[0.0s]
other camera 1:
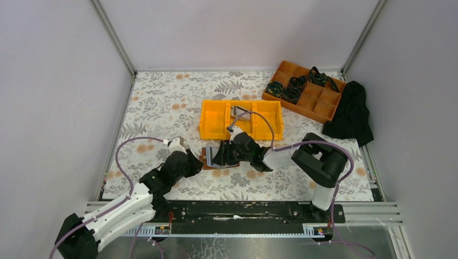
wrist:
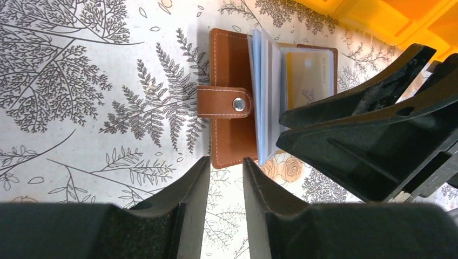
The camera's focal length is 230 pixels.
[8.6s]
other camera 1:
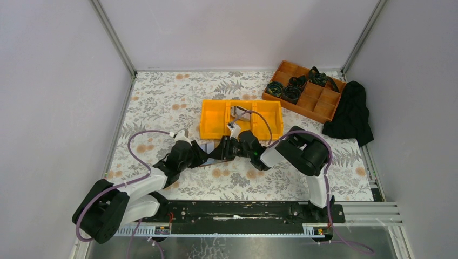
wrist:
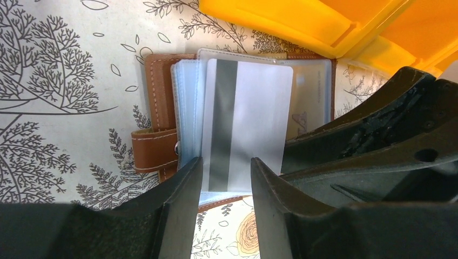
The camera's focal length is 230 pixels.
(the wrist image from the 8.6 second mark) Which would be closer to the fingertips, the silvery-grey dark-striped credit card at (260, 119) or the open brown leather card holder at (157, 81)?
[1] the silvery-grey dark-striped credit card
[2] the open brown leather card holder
[1] the silvery-grey dark-striped credit card
